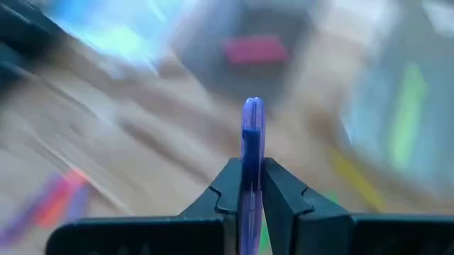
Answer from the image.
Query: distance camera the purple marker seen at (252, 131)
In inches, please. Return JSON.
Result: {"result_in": 4.0}
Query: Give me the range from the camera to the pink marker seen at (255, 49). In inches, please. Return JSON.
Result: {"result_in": 14.2}
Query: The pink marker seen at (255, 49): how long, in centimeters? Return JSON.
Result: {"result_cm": 9.3}
